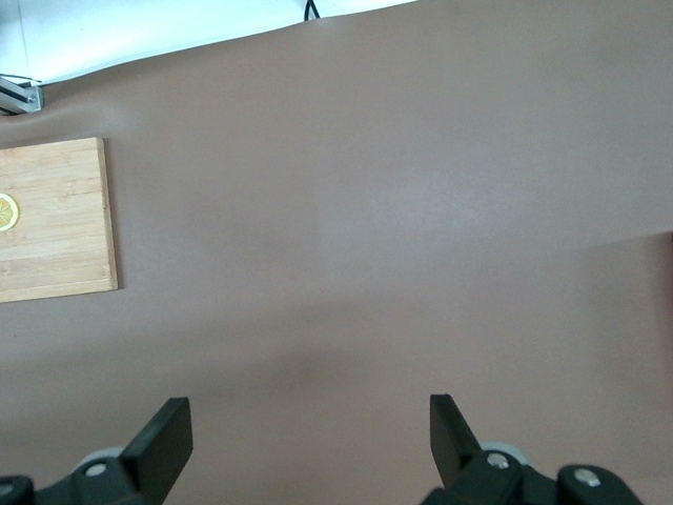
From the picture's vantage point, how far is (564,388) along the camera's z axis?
579mm

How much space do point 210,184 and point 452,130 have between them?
0.371 metres

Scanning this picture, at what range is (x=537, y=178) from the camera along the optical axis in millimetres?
582

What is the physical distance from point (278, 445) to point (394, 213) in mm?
391

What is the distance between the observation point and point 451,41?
59.2 centimetres

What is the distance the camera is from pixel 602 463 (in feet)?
1.884

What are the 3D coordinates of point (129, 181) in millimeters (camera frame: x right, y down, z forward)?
(-328, -114, 633)

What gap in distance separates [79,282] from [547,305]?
70.1cm

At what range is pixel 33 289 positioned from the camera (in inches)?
24.72

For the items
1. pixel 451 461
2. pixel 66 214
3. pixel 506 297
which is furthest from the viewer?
pixel 66 214

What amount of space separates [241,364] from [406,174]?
37.8 centimetres

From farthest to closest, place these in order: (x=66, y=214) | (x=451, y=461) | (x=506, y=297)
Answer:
1. (x=66, y=214)
2. (x=506, y=297)
3. (x=451, y=461)

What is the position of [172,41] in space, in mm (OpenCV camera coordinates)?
(-259, -331, 628)

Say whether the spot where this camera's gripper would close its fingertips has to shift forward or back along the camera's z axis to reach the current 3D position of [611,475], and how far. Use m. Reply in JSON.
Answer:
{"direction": "back", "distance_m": 0.066}

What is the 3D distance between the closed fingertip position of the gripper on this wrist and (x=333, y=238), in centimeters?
45.1

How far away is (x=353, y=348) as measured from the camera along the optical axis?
604mm

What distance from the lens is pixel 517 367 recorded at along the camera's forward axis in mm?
584

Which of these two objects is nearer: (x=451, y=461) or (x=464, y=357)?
(x=451, y=461)

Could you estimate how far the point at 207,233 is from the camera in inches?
24.53

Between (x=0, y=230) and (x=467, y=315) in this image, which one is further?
(x=0, y=230)

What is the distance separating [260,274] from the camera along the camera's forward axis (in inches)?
24.26

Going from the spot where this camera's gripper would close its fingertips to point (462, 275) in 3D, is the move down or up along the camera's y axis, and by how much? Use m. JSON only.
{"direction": "up", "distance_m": 0.029}

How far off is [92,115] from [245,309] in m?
0.395

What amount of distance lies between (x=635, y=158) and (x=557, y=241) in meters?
0.159

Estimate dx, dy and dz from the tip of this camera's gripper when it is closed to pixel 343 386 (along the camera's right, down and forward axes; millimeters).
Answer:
(17, 137, 441)

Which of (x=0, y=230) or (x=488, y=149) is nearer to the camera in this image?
(x=488, y=149)

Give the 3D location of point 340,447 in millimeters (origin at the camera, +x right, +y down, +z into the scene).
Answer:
(2, 289, 605)
